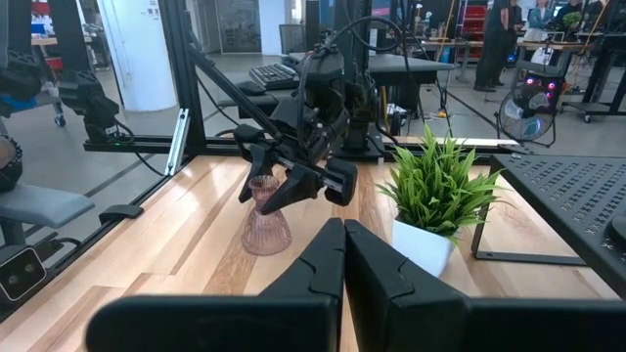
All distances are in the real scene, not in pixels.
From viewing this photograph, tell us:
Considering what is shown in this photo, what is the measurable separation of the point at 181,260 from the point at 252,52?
4208 millimetres

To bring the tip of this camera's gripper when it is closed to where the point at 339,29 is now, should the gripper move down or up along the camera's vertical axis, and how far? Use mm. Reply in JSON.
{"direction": "up", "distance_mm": 250}

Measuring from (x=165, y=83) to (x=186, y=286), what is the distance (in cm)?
375.1

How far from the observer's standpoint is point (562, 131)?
2.961 metres

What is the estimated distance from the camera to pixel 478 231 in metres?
0.383

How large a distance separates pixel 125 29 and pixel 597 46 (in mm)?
4945

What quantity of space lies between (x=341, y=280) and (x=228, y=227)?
0.408 meters

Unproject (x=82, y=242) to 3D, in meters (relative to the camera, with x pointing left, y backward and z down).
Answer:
(0.303, -0.414, 0.086)

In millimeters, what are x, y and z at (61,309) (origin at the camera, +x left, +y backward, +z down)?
(257, -322, 136)

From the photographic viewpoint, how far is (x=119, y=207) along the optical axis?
485 mm

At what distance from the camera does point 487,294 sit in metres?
0.339

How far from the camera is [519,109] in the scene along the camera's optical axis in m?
2.883

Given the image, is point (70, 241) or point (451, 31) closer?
point (70, 241)

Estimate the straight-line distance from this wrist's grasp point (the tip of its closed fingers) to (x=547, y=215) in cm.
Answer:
22.2

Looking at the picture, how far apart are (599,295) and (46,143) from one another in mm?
3802

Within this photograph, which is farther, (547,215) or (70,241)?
(70,241)

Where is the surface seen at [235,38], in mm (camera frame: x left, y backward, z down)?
(1001, -4072, -1774)

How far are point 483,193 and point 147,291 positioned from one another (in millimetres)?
365

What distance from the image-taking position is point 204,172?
2.021ft

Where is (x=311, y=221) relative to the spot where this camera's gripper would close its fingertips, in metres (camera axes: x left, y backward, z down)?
(0.013, -0.357, 0.047)

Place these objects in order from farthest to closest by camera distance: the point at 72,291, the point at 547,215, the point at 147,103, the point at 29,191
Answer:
the point at 147,103 > the point at 29,191 > the point at 72,291 > the point at 547,215

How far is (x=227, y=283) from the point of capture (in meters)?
0.355

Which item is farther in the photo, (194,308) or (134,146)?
(134,146)

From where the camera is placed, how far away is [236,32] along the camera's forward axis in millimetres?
4053

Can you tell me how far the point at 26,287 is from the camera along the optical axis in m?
0.329

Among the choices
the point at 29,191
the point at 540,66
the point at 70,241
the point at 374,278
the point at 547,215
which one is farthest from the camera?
the point at 540,66

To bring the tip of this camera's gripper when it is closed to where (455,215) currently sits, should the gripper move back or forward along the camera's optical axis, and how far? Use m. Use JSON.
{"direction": "forward", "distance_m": 0.208}
